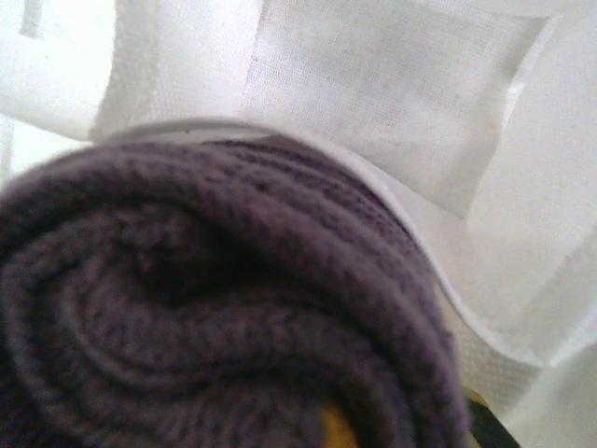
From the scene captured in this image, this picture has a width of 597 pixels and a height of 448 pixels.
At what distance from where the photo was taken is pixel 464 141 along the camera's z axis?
11.1cm

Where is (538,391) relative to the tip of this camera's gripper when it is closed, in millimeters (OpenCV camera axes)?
(76, 20, 24)

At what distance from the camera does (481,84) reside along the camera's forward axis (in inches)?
4.36

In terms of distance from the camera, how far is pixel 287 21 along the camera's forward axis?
0.371 ft

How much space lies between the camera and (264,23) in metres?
0.113

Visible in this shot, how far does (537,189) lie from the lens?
0.111 meters

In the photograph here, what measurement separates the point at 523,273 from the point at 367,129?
69 mm

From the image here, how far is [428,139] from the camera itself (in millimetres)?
112

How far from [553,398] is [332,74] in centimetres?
12.7

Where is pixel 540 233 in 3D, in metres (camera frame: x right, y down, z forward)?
(0.075, 0.003, 0.113)

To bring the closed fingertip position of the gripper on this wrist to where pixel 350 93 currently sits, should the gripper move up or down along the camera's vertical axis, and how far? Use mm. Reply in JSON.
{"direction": "up", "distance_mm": 76}

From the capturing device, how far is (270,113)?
0.120m

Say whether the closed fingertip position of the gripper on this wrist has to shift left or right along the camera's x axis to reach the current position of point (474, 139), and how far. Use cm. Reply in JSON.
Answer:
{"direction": "right", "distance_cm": 5.1}

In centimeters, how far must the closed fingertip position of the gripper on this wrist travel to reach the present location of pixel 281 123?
7.3

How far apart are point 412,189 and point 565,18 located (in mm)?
65

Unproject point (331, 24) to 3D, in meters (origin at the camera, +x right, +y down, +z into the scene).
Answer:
(0.009, -0.062, 0.113)

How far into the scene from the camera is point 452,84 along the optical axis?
0.111 meters

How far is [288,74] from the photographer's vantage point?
116 mm

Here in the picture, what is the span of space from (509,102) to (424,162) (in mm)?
31

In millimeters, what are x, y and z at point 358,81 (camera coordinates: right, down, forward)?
(18, -45, 114)

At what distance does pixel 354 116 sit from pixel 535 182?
6.0 cm
